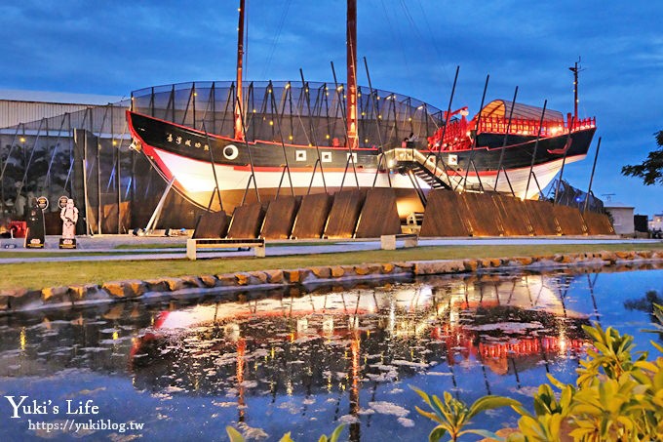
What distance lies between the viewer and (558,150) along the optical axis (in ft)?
138

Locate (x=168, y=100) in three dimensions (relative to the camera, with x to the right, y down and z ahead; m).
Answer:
(-12.68, -9.39, 39.12)

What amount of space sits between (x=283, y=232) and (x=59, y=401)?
18230mm

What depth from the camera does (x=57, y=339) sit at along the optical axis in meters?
5.11

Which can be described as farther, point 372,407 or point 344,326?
point 344,326

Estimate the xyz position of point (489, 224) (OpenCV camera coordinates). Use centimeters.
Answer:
(712, 18, 2266)

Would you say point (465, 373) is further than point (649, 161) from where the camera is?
No

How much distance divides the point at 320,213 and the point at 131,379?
58.4 ft

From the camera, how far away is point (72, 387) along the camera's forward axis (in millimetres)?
3564

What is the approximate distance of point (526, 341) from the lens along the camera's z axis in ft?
16.1

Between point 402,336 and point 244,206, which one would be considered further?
point 244,206

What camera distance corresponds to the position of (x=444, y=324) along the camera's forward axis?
19.1 feet

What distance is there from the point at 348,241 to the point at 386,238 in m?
3.07

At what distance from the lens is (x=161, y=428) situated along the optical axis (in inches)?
111

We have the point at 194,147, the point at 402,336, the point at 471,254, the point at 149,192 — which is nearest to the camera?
the point at 402,336

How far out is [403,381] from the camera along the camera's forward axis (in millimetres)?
3693

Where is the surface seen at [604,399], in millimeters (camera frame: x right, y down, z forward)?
(633, 413, 1166)

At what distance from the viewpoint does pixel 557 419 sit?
3.61 feet

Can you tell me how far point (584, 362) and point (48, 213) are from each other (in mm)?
36875

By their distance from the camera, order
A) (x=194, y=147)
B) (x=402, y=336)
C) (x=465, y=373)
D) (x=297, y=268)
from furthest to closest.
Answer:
(x=194, y=147) > (x=297, y=268) > (x=402, y=336) > (x=465, y=373)

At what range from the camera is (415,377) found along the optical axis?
3.78m

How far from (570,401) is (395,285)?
8246 millimetres

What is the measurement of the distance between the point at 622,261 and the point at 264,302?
11.8m
